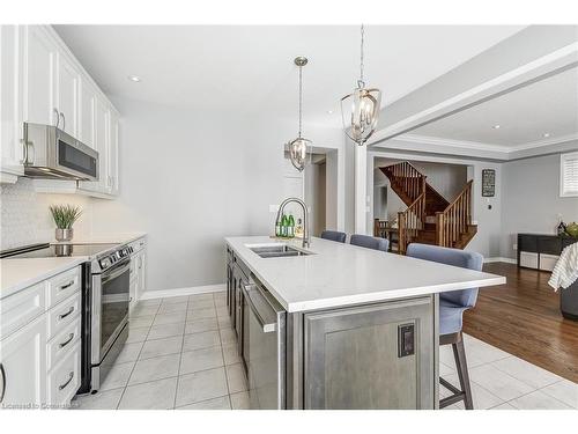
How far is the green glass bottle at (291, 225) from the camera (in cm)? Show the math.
Opposite edges: (291, 214), (291, 238)
Physical span: about 24.0 cm
Span in the image = 238 - 214 = 24 px
Focal length: about 280 px
Depth = focal length * physical span / span in the image = 280 * 24.0 / 24 = 280.0 cm
